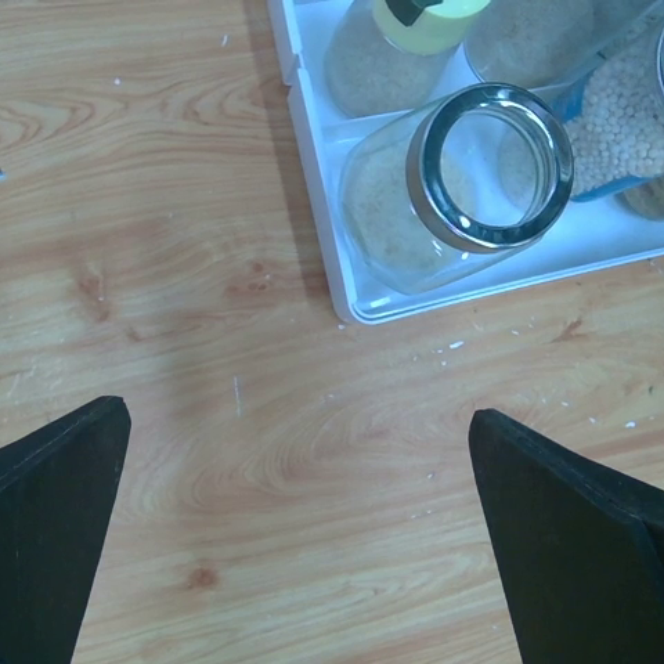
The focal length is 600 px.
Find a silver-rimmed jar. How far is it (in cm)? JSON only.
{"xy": [436, 224], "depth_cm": 24.4}
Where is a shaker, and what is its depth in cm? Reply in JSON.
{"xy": [399, 35], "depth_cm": 25.8}
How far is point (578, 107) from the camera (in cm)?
26.9
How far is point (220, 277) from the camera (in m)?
0.336
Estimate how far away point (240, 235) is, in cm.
33.7
